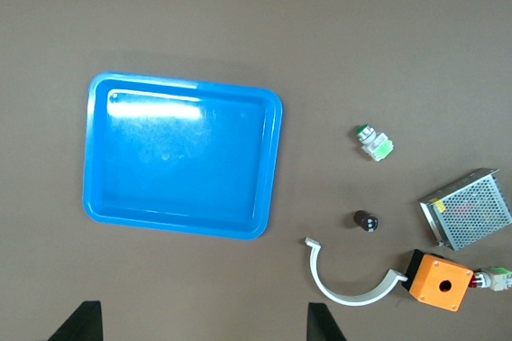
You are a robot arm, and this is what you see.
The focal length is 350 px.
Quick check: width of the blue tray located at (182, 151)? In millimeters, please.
The blue tray located at (182, 151) measures 332 mm across.

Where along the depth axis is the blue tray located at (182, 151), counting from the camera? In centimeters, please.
Relative to the camera, the blue tray located at (182, 151) sits at a depth of 63.2 cm.

